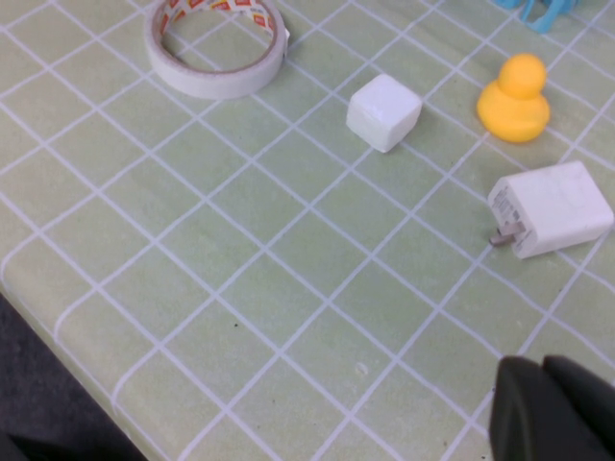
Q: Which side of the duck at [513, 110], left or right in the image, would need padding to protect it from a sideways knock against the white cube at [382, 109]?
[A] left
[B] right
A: A
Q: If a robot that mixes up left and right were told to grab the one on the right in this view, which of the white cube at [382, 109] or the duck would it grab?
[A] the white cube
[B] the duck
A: A
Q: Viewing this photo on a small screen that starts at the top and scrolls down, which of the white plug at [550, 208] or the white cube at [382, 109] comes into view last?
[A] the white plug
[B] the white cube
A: A
